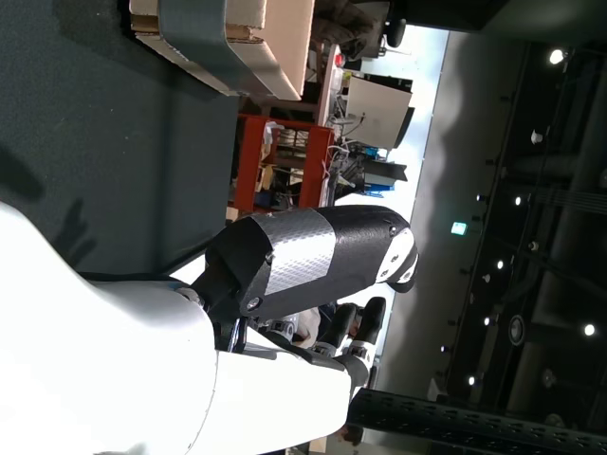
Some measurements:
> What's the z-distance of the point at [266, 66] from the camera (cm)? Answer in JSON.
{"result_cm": 33}
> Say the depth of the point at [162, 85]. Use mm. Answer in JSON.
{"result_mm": 325}
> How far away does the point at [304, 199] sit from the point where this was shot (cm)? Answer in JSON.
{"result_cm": 161}
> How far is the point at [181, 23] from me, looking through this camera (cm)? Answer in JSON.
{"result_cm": 26}
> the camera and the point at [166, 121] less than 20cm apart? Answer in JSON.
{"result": false}
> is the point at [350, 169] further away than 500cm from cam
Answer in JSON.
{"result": false}
